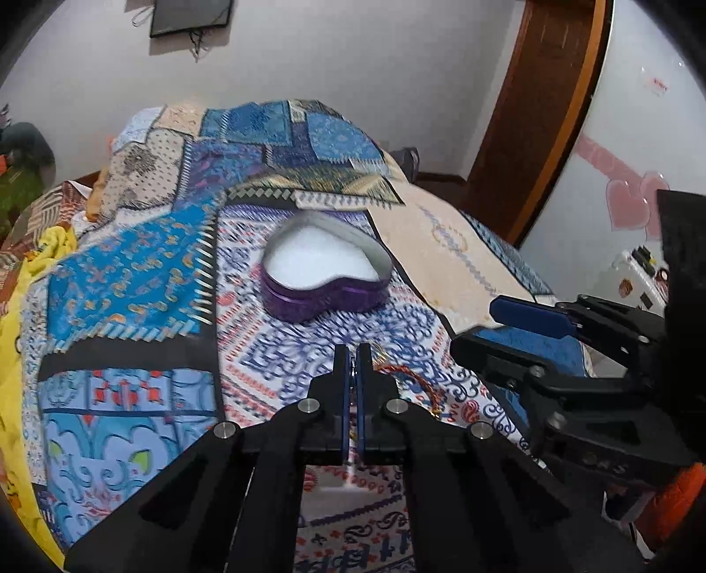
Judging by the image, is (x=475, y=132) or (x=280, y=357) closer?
(x=280, y=357)

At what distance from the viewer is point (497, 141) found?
162.6 cm

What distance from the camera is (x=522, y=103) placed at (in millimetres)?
1319

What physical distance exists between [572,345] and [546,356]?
0.066 metres

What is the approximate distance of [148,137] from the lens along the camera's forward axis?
1.379 ft

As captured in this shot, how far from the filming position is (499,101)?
58.78 inches

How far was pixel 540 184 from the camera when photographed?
36.34 inches

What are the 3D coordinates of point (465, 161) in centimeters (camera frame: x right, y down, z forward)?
(95.3, -105.1, 200.7)

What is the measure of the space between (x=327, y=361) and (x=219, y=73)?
1.478 meters

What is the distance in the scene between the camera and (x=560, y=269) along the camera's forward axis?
915mm

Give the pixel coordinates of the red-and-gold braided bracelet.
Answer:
[413,381]

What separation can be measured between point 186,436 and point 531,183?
76.86 inches

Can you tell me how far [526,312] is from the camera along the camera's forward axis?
14.0 centimetres

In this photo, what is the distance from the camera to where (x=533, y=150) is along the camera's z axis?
134.7cm

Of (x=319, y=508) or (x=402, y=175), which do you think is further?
(x=402, y=175)

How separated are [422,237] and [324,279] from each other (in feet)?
0.572

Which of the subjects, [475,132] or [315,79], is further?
[475,132]

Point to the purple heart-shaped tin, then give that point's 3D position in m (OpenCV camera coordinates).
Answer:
(324,276), at (-0.021, -0.006, 0.194)

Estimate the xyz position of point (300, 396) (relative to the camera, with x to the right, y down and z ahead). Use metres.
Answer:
(-0.032, 0.067, 0.149)
